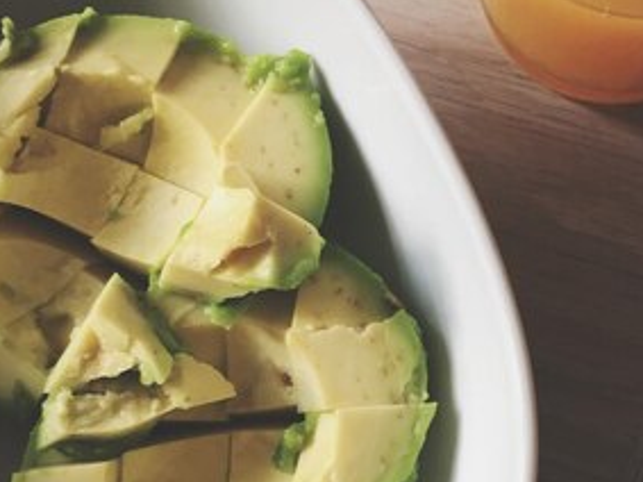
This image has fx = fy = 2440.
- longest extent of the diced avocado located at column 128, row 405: 0.036 m.
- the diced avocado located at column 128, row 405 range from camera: 0.439 m.
